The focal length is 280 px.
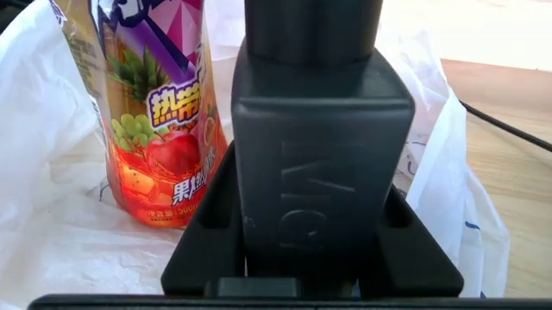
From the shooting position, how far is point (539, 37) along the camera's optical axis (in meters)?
0.350

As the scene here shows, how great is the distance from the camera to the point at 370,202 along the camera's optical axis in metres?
0.065

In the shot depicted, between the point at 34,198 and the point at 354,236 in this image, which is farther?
the point at 34,198

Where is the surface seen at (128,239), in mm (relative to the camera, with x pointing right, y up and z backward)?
(-69, -40, -135)

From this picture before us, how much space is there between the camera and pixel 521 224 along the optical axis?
159mm

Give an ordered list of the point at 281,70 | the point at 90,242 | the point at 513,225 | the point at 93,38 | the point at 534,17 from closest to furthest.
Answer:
the point at 281,70 → the point at 93,38 → the point at 90,242 → the point at 513,225 → the point at 534,17

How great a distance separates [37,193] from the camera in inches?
5.44

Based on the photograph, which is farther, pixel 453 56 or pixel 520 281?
pixel 453 56

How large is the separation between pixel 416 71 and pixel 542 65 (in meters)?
0.310

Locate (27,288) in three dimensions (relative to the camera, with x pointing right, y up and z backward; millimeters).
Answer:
(-94, -51, -108)

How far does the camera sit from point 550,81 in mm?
322

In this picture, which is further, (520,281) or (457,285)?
(520,281)

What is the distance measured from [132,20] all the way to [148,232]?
0.097 meters

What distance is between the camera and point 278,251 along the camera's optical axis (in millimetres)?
76

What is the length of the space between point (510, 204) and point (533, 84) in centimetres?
23.1

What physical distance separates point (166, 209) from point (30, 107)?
0.083 meters

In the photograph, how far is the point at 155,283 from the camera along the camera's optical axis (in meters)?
0.119

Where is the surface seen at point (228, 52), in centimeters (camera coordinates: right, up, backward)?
(-3.9, 9.0, -24.5)

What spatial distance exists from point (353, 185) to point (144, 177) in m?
0.096

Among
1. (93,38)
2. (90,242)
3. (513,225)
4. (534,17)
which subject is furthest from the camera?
(534,17)

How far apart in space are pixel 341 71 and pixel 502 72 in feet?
1.275

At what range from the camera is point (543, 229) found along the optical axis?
15.7cm

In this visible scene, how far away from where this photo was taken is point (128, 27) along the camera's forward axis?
8.9 cm
